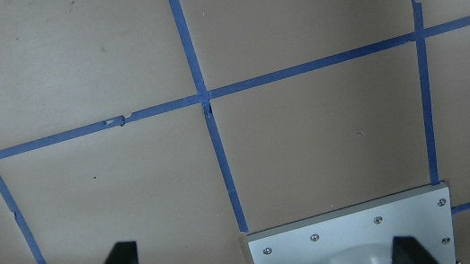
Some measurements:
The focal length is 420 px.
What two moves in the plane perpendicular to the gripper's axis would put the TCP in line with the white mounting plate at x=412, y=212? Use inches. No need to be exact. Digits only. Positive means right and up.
[8, -5]
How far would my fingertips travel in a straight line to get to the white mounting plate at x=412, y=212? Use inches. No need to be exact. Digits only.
16
